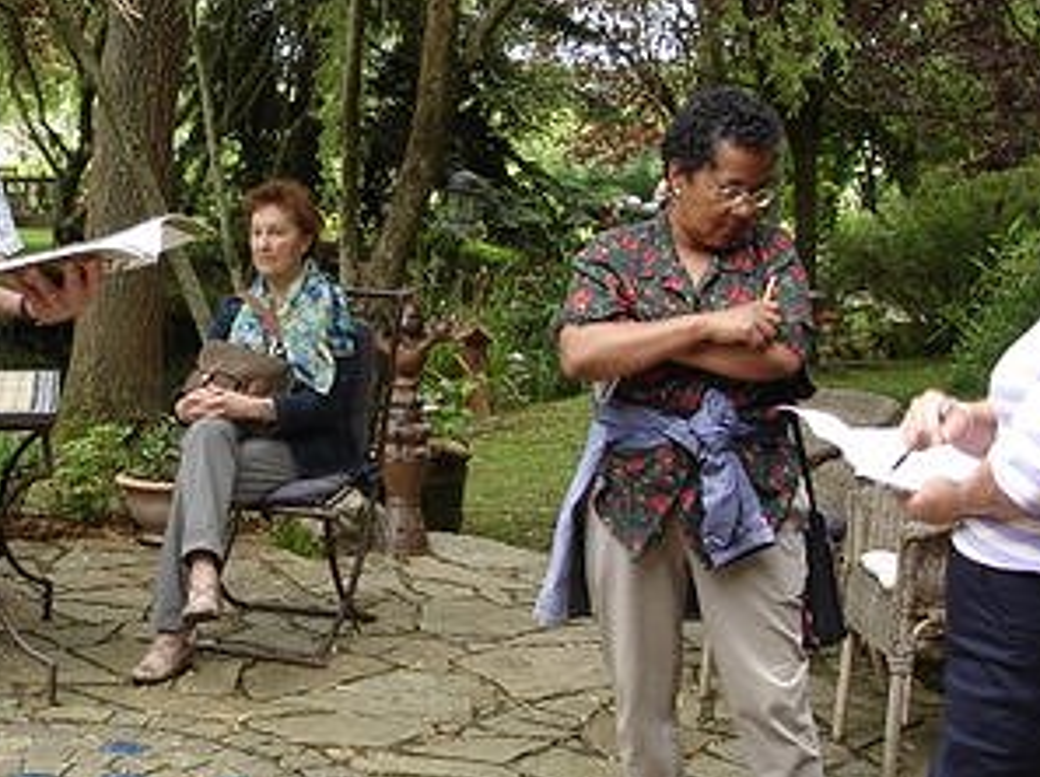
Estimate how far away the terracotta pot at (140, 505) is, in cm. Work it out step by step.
Opposite edges: (146, 477), (146, 536)
Actual span ≈ 22.3 cm
Apparent span = 536 - 477 = 59 px
Focal length ≈ 1810 px
Depth = focal length · actual span / apparent span = 1810 · 22.3 / 59 = 684.1 cm
